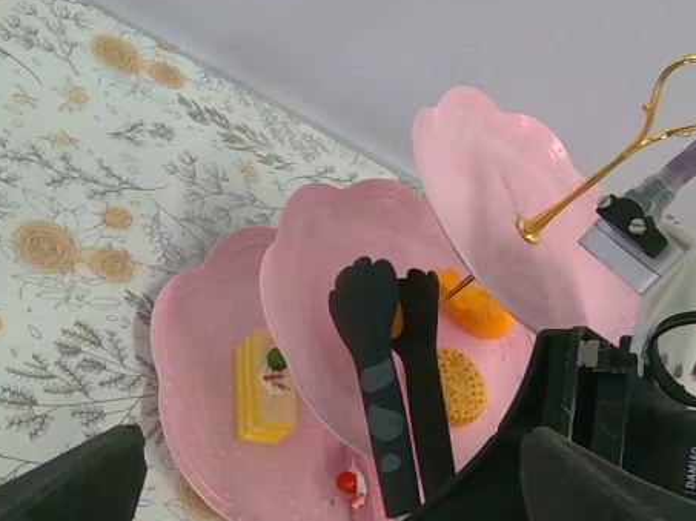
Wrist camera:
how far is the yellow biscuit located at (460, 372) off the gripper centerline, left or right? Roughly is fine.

0.07 meters right

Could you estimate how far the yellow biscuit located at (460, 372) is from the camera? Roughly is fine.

0.38 meters

